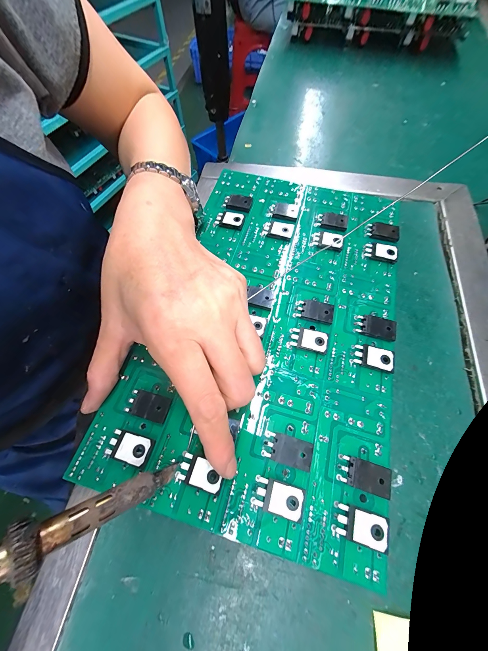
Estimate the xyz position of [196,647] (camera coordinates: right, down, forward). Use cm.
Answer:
(-2.5, 17.1, 13.2)

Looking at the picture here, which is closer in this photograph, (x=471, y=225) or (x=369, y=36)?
(x=471, y=225)

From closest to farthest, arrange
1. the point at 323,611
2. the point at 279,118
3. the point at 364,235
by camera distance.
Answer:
the point at 323,611 → the point at 364,235 → the point at 279,118

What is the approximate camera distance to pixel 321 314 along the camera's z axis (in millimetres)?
180

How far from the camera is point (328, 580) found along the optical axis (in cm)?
14.3

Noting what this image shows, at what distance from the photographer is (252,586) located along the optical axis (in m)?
0.142

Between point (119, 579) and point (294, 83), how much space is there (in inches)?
24.92

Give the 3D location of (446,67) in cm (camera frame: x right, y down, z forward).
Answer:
(32.4, -41.2, 39.8)

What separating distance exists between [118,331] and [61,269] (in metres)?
0.082

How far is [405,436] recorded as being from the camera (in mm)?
176

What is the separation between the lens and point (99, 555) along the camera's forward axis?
14.8cm

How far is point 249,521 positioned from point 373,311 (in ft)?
0.524

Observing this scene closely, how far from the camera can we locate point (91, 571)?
144 mm

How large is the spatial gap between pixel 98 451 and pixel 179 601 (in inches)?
3.75

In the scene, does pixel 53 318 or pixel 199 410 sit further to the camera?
pixel 53 318

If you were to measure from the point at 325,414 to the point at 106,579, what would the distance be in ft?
0.523

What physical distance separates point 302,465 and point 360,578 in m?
0.055

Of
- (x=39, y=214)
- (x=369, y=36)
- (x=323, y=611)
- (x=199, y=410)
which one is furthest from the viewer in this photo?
(x=369, y=36)

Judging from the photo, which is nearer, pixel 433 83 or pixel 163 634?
pixel 163 634

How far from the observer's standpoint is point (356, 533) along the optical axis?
0.127 metres

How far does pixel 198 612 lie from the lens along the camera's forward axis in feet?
0.452

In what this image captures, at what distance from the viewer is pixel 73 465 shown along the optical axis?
14.0 cm

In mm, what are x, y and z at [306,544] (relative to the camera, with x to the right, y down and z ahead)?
(32, 113, 128)
